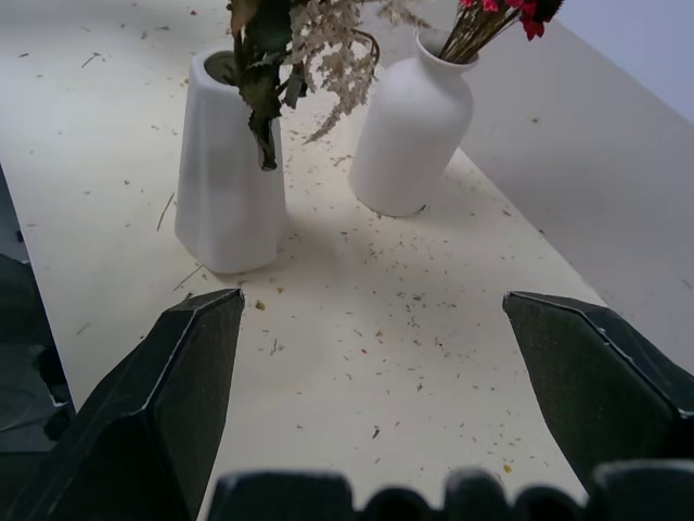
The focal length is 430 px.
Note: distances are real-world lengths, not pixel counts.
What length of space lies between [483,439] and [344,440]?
3.82 inches

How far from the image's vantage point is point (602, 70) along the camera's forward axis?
2.107ft

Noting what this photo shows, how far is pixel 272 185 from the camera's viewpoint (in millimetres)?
263

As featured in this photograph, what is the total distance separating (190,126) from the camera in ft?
0.745

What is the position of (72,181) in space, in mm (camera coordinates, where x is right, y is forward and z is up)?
(-207, 325, 60)

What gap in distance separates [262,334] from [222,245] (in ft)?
0.218

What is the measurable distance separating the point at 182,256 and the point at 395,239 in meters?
0.173

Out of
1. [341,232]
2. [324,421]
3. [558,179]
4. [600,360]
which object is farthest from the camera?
[558,179]

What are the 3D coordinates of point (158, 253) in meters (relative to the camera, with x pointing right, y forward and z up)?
(-0.133, 0.310, 0.005)

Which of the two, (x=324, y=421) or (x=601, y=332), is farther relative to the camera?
(x=324, y=421)

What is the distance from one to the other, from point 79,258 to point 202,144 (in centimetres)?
13.7

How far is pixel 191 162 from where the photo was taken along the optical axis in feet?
0.801

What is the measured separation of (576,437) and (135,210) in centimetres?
32.6

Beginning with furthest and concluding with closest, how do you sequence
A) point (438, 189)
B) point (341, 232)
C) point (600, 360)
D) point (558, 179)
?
point (558, 179) > point (438, 189) > point (341, 232) > point (600, 360)

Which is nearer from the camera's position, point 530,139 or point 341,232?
point 341,232

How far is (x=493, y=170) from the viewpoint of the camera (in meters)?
0.455

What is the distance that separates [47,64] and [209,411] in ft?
1.469

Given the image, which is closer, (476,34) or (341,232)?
(476,34)

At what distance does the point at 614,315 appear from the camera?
0.247ft

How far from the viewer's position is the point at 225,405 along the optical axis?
0.090 metres

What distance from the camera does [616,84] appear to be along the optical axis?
24.76 inches

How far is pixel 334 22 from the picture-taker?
162 millimetres

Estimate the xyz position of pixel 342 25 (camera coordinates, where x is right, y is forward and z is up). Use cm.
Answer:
(0.0, 16.4, 9.0)
